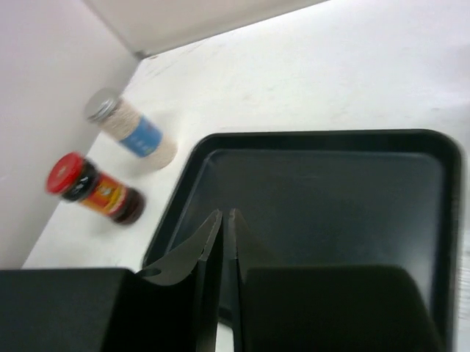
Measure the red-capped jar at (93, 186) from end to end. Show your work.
Physical size ≈ 14.2 cm
Edges: (52, 168), (143, 208)
Apparent size = √((143 − 52)² + (208 − 168)²) = 99 px
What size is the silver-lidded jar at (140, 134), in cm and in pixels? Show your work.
Physical size ≈ 15.7 cm
Edges: (91, 98), (173, 158)
Apparent size = √((173 − 91)² + (158 − 98)²) = 102 px
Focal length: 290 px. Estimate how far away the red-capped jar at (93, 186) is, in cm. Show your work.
Depth = focal length × physical size / apparent size = 290 × 14.2 / 99 = 41.6 cm
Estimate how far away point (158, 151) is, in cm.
48.4
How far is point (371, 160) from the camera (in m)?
0.323
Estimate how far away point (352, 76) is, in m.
0.398
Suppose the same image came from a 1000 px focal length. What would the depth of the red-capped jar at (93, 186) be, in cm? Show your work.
Depth = focal length × physical size / apparent size = 1000 × 14.2 / 99 = 143.4 cm
